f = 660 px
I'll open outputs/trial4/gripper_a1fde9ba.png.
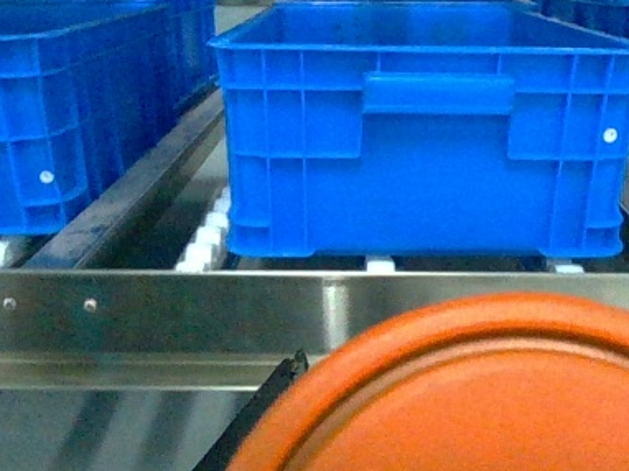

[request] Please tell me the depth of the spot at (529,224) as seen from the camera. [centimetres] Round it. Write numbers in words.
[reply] Fifty centimetres
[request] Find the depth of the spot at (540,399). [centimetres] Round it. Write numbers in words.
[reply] Eight centimetres
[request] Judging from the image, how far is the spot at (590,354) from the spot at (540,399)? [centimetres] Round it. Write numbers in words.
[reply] One centimetre
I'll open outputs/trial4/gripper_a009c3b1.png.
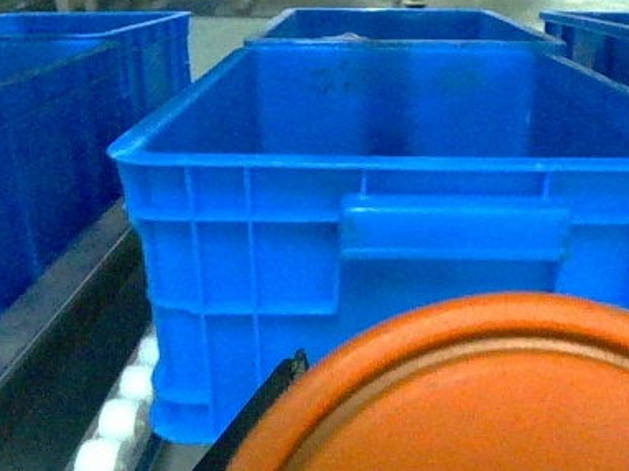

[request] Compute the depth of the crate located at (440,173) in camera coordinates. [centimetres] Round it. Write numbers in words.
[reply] Twenty-nine centimetres
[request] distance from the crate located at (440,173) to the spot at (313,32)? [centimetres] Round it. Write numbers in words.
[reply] Eighty-five centimetres
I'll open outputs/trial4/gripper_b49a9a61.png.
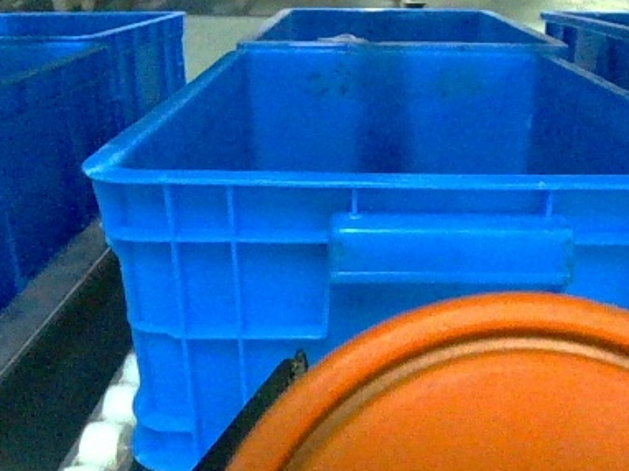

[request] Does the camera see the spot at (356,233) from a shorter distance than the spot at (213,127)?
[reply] Yes
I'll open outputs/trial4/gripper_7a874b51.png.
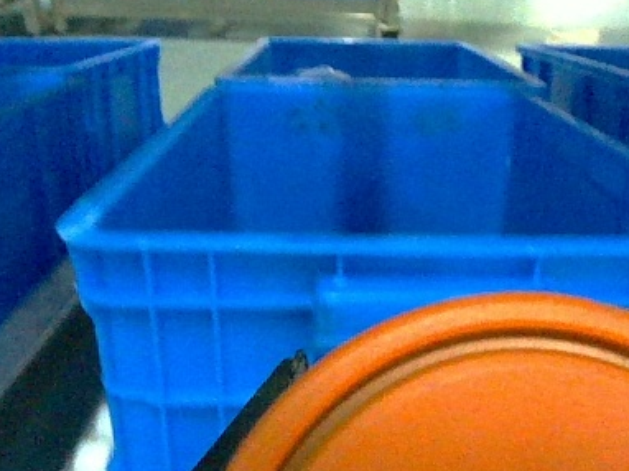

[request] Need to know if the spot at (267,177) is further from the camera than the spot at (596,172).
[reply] Yes
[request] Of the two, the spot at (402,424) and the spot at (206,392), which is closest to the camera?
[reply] The spot at (402,424)
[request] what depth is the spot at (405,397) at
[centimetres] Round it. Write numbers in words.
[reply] Nine centimetres
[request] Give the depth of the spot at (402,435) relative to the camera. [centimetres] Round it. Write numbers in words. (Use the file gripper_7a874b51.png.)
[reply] Eight centimetres
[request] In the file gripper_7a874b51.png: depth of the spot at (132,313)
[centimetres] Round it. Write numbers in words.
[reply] Twenty-nine centimetres
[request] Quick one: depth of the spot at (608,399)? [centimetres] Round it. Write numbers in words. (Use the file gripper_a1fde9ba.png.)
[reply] Eight centimetres
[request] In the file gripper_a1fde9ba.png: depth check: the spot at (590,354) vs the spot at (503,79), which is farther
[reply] The spot at (503,79)
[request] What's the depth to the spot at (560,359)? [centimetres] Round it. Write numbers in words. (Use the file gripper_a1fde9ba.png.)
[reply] Eight centimetres
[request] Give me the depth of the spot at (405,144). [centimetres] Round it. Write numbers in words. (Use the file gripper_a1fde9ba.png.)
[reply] Forty-eight centimetres
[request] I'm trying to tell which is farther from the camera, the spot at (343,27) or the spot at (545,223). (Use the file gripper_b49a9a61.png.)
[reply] The spot at (343,27)
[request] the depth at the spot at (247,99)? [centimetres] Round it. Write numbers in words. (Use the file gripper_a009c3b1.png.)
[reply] Sixty-four centimetres
